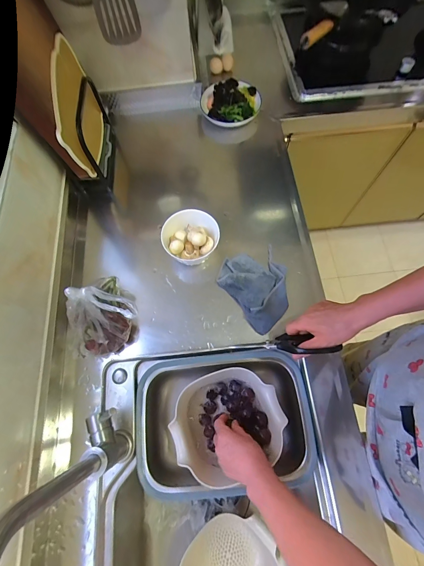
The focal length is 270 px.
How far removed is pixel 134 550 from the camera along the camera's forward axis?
1.959 ft

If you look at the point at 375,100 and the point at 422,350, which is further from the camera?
the point at 375,100

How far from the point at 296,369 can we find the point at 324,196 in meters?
0.99

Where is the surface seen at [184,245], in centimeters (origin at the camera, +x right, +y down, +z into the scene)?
(-6.1, -8.4, 61.0)

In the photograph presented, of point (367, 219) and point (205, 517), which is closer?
point (205, 517)

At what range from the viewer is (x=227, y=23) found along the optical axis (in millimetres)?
841

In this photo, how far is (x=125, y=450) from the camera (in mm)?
512

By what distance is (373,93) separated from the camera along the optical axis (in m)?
0.84

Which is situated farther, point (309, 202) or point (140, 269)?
point (309, 202)

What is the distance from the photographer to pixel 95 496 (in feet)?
1.63

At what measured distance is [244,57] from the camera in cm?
95.7

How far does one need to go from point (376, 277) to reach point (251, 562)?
1313 mm

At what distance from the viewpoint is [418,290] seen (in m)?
0.38

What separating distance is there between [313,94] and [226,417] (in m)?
0.94

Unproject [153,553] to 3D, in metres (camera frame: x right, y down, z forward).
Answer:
(-0.133, 0.612, 0.617)

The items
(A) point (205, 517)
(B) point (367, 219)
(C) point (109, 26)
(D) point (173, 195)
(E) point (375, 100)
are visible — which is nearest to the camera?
(C) point (109, 26)

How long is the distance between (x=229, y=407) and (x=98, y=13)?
0.80 m

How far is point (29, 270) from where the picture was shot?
524mm

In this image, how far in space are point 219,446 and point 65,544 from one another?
0.31 metres

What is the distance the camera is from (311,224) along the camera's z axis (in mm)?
1448

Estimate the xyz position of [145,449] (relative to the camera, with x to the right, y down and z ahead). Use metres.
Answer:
(-0.128, 0.319, 0.521)

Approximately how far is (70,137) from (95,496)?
699 mm

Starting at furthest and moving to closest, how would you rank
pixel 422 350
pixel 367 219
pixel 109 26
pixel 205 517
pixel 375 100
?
pixel 367 219
pixel 375 100
pixel 205 517
pixel 109 26
pixel 422 350
